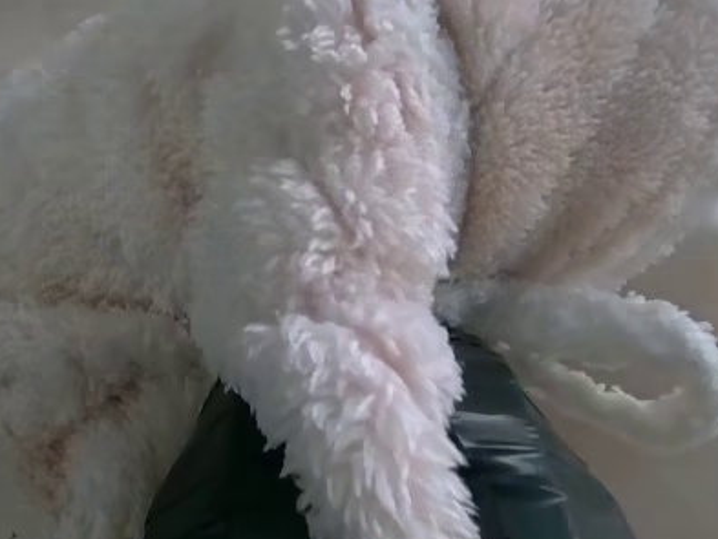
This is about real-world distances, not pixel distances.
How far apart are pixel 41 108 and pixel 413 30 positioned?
0.05 m

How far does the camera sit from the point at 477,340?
3.32 inches

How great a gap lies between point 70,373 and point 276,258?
0.04 metres

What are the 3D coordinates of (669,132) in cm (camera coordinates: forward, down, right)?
(9.1, -1.6, 3.7)

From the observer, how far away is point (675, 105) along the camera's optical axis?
9.0 centimetres

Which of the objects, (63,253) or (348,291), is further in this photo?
(63,253)

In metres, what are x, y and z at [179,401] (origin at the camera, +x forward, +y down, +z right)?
(0.082, 0.015, -0.021)

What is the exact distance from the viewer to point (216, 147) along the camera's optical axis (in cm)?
7.5

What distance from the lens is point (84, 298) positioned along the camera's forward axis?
8.5 centimetres

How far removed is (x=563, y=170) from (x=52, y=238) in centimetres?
6.2

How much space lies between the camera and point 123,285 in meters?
0.08

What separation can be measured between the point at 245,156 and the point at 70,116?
0.089 feet

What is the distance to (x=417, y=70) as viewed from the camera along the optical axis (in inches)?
2.81

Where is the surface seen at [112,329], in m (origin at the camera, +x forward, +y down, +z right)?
(0.083, 0.007, -0.029)

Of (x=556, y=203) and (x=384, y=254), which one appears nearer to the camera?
(x=384, y=254)

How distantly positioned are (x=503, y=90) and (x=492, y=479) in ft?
0.14

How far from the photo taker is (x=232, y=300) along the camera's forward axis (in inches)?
2.52

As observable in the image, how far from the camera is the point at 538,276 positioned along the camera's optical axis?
93 millimetres

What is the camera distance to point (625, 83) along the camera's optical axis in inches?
3.46

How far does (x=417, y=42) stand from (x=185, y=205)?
0.098ft
